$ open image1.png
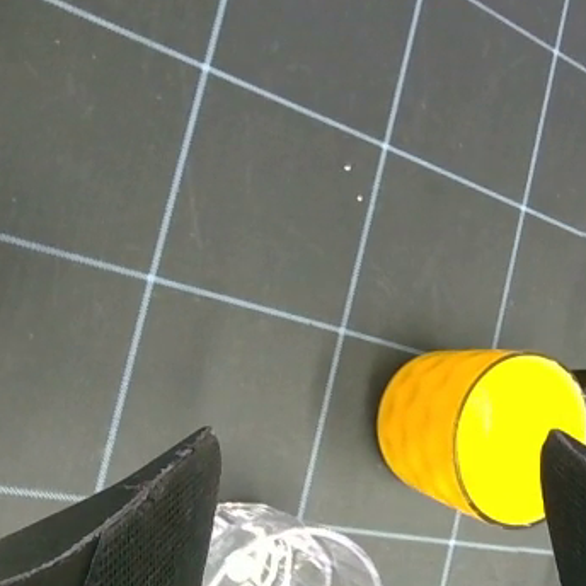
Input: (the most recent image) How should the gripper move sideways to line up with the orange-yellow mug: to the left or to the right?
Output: Right.
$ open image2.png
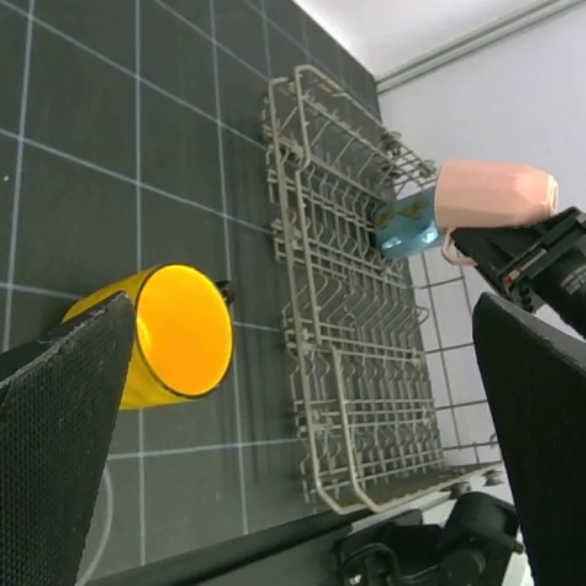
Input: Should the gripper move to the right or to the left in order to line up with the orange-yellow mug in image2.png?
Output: Left.
